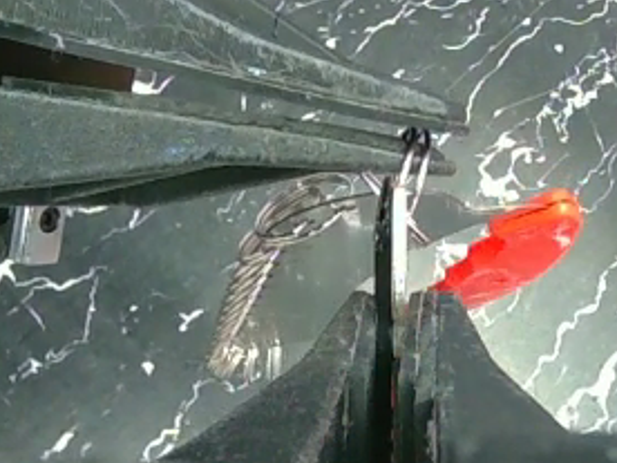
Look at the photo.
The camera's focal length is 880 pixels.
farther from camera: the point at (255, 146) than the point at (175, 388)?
no
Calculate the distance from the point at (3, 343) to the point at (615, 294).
35.3 centimetres
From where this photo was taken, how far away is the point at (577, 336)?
51.4 centimetres
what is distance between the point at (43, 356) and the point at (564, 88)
34.6 centimetres
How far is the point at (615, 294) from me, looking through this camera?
51.8 centimetres
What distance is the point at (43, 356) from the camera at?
51.4 centimetres
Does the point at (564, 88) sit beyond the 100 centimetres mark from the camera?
no
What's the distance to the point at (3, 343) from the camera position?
51.5 centimetres
